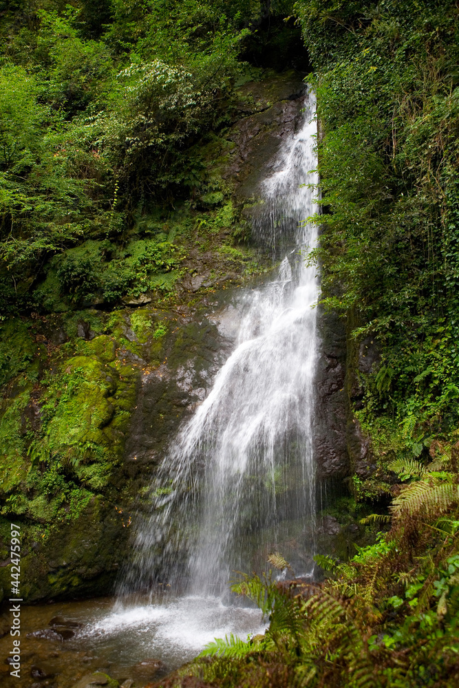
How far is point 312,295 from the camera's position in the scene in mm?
8180

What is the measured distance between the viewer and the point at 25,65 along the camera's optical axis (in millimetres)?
13422

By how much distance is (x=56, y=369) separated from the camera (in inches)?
318

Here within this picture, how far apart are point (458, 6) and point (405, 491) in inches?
273

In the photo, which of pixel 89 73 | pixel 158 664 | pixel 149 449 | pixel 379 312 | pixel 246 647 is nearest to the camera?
pixel 246 647

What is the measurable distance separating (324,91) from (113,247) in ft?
20.7

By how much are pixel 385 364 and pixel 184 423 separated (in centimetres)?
370

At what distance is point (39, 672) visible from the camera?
4.36 m

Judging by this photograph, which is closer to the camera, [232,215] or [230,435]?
[230,435]

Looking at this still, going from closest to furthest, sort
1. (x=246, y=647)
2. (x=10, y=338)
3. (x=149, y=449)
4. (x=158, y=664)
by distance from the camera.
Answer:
(x=246, y=647) → (x=158, y=664) → (x=149, y=449) → (x=10, y=338)

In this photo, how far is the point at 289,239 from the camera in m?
9.34

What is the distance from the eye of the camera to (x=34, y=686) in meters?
4.13

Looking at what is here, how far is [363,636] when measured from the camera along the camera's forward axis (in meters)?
2.13

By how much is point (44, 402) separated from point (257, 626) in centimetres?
547

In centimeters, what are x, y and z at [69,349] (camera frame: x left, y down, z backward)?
(357, 12, -846)

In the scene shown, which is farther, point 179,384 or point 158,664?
point 179,384

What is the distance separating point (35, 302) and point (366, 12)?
30.7 ft

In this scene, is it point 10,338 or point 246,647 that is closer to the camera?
point 246,647

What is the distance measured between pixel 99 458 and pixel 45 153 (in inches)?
289

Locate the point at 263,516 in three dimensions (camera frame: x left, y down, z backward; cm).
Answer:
(-52, 268, -591)

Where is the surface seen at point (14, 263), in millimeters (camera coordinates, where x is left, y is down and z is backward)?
(5461, -2039, -9656)

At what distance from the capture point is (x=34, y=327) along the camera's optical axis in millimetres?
9047

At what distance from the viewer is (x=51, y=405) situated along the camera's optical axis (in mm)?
7465
